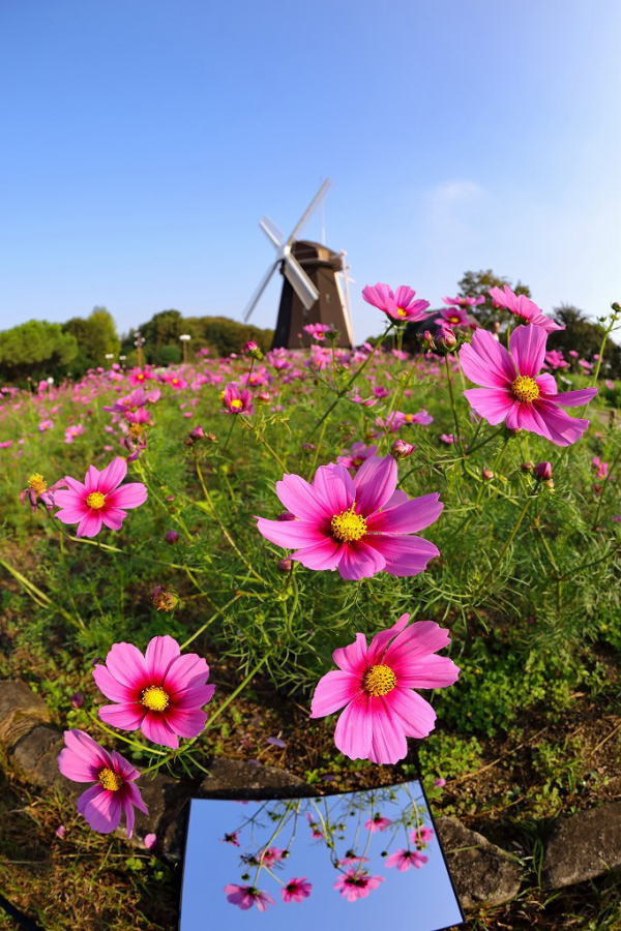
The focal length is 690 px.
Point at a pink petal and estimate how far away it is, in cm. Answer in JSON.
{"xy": [407, 516], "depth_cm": 30.2}
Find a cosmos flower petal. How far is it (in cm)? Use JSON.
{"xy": [375, 483], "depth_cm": 31.5}
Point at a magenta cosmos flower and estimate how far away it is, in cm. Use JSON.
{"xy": [354, 520], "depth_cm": 30.6}
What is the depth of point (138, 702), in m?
0.33
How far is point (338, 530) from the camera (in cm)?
30.5
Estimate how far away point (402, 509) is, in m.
0.30
